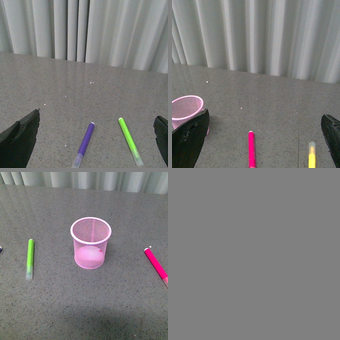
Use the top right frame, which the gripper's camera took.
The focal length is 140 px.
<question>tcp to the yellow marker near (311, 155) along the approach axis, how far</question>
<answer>Around 0.122 meters.</answer>
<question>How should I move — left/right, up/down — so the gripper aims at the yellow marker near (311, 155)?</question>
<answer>0.126 meters right, then 0.233 meters down.</answer>
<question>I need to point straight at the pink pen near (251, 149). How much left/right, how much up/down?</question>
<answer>0.014 meters left, then 0.234 meters down.</answer>
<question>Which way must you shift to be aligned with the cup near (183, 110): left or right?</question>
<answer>Left.</answer>
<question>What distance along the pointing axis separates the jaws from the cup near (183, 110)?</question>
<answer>Around 0.221 meters.</answer>
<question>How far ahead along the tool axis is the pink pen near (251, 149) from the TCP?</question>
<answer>Around 0.140 meters.</answer>
